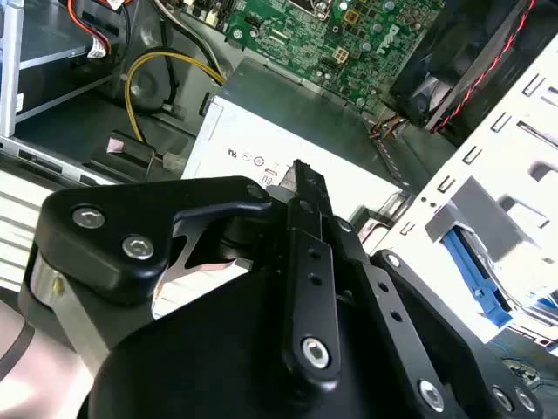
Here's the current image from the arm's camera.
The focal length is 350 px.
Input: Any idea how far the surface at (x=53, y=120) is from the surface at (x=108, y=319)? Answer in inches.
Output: 10.6
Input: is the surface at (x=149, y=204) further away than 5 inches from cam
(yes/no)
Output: no
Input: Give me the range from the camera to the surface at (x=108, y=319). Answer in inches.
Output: 2.6
